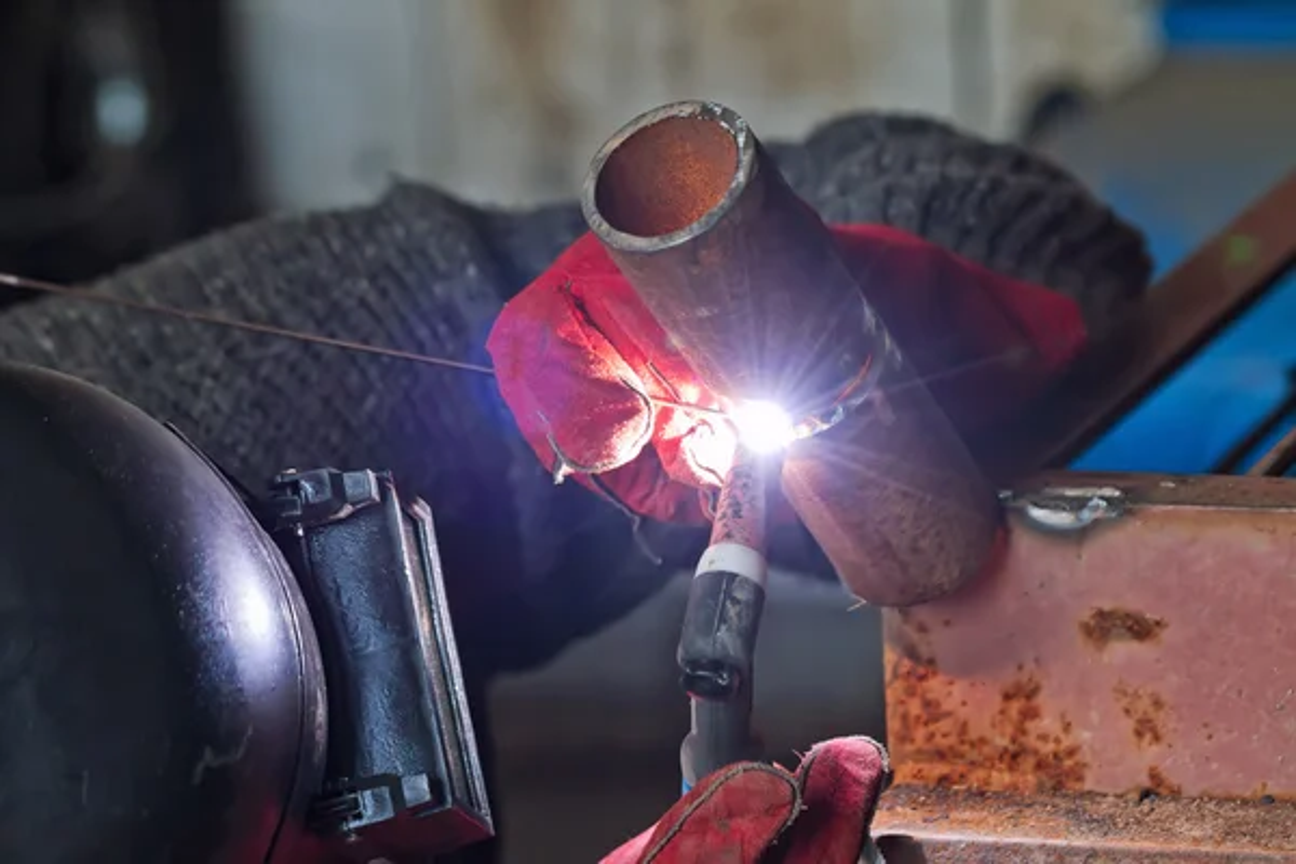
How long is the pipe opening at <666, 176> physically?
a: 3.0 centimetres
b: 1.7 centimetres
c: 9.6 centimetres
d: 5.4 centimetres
d
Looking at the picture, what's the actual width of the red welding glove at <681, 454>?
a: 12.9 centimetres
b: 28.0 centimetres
a
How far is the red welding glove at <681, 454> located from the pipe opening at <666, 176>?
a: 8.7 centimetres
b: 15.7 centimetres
b
